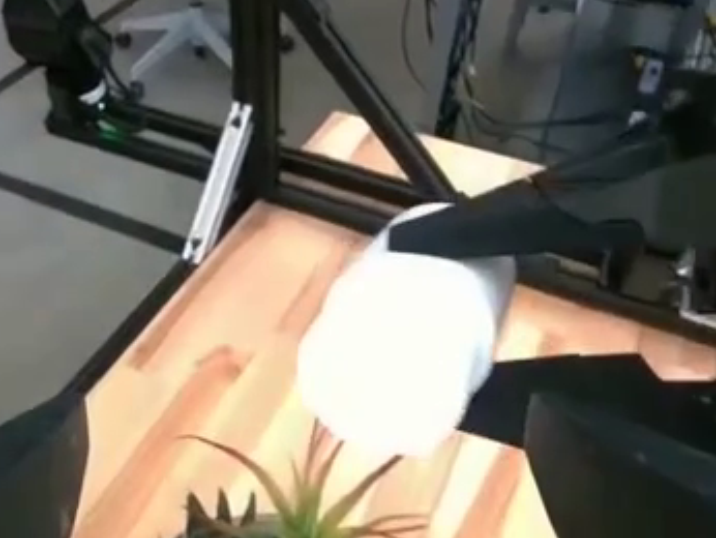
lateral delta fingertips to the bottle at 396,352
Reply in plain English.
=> It comes to 1.7 cm right.
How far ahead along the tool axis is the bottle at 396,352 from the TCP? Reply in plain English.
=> 3.2 cm ahead.
